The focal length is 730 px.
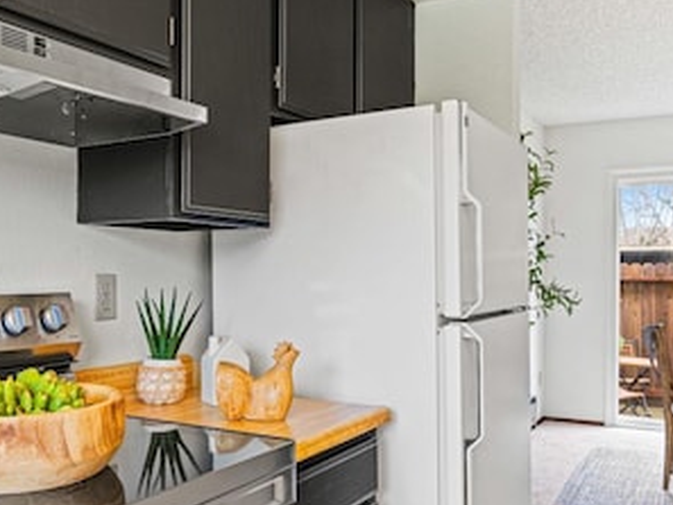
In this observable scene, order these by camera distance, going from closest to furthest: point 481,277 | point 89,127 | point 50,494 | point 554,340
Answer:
1. point 50,494
2. point 89,127
3. point 481,277
4. point 554,340

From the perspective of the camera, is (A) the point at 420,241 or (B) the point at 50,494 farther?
(A) the point at 420,241

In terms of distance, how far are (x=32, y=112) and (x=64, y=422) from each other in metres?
0.69

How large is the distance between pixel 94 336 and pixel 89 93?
2.49 ft

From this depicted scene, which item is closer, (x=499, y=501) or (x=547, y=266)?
(x=499, y=501)

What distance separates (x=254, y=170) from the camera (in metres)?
1.85

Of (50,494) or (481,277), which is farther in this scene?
(481,277)

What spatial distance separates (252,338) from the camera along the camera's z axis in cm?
202

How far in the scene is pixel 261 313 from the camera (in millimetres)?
2004

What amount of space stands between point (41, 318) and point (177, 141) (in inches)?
19.8

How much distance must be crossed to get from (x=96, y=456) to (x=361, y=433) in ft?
2.37

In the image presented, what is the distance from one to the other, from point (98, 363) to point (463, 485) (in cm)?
96

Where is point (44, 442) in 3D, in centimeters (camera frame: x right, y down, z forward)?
(-43, 28, 103)

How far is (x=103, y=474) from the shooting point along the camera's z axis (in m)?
1.15

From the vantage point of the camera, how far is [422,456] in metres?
1.76

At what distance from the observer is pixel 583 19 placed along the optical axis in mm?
3612

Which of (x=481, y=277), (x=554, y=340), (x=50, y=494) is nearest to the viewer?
(x=50, y=494)

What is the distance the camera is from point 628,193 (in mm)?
5894

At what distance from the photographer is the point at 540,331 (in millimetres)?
6005

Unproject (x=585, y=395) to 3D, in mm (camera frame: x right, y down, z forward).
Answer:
(1999, 1156, 5876)

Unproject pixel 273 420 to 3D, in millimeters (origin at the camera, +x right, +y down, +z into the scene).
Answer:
(-143, 376, 1605)

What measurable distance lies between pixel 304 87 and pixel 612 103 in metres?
3.82

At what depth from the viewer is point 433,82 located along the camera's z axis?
2.90m
